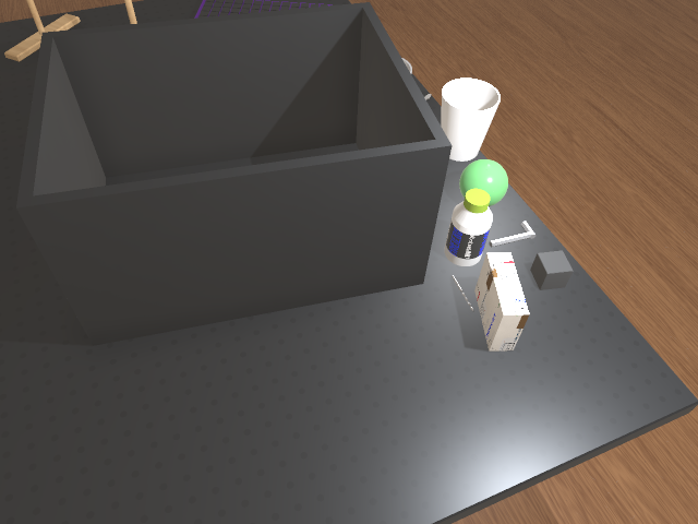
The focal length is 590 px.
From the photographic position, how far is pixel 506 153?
1948 millimetres

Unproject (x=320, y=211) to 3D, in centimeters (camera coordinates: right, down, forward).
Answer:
(-3.0, -5.2, 60.1)

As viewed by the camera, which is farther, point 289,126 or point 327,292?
point 289,126

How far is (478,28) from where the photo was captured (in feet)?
8.121

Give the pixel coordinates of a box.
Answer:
[501, 301]

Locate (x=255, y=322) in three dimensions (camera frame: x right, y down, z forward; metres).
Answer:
(-0.111, 0.072, 0.700)

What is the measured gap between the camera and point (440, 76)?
2231 millimetres

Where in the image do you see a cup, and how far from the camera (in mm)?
(464,121), 838 mm

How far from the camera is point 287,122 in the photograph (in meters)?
0.859

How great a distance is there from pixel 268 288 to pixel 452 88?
0.428m

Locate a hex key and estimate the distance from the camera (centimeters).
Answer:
[516, 237], 79.3 centimeters

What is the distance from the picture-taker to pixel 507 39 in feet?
7.955

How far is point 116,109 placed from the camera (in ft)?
2.543

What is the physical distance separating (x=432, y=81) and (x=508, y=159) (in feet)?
1.616

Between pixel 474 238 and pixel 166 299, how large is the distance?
1.219 ft

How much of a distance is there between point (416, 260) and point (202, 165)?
1.219 feet

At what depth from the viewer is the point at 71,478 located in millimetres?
575

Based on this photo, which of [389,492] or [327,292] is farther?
[327,292]

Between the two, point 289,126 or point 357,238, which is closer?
point 357,238

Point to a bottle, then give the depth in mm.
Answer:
[469,228], 714 mm

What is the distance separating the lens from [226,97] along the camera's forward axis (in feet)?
2.634
